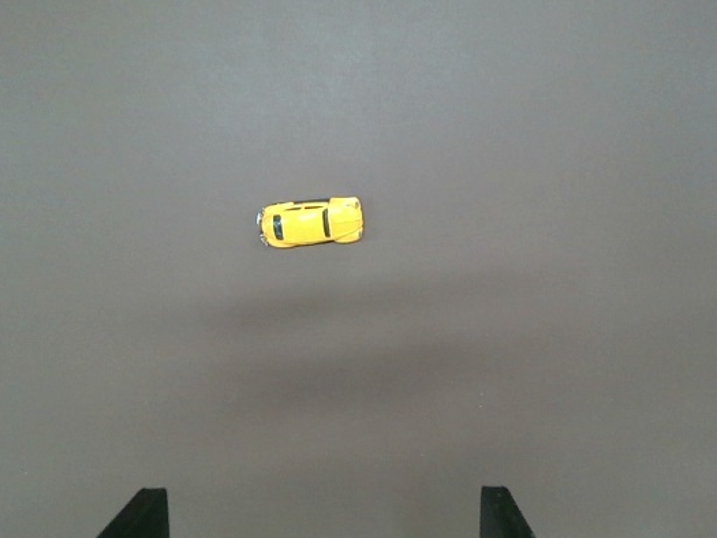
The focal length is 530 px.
<question>The gripper should point straight at the car. How far must it move in each in-plane direction? No need to be exact. Tell me briefly.</question>
<answer>I'd say 2 inches to the left and 4 inches up.</answer>
<question>Along the approach vector, what's the offset from the TCP to the car? No need to be exact. Tell me briefly.</question>
<answer>It's 15 inches.</answer>
